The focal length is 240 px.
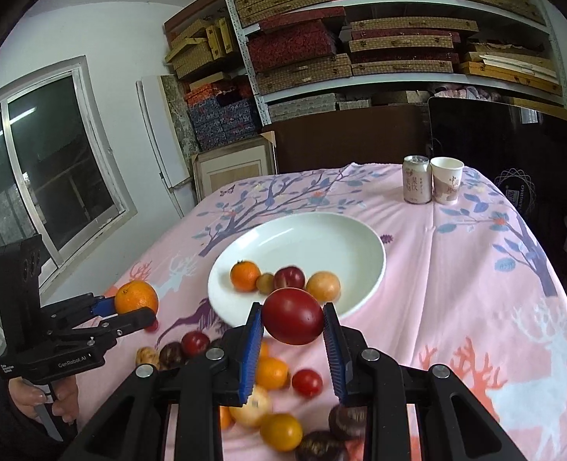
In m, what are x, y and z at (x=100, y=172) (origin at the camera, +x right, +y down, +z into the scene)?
(-1.119, -0.380, 1.114)

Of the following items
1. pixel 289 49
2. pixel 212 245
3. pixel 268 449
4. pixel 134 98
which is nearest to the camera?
pixel 268 449

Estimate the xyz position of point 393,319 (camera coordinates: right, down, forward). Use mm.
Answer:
(125, 100, 238)

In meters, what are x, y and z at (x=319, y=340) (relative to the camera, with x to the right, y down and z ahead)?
(0.040, 0.123, 0.245)

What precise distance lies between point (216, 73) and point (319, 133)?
0.92 m

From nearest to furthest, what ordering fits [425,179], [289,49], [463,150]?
[425,179]
[463,150]
[289,49]

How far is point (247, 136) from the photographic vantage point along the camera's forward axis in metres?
1.50

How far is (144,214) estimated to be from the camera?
134.0cm

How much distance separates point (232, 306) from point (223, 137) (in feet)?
4.94

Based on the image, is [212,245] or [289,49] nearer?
[212,245]

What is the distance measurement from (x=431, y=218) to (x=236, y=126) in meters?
1.42

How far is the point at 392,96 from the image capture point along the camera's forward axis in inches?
40.91

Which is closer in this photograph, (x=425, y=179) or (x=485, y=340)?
(x=485, y=340)

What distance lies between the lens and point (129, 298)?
17.6 centimetres

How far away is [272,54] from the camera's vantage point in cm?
99.4

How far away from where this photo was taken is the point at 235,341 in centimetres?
8.7

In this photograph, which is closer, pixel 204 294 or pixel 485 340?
pixel 485 340

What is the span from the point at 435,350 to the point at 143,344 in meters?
0.40

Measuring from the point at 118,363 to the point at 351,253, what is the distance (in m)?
0.41

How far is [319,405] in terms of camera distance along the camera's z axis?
0.581 feet

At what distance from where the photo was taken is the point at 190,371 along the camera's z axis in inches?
2.54

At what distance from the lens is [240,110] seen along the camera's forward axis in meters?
1.41

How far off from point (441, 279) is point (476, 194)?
28.8cm
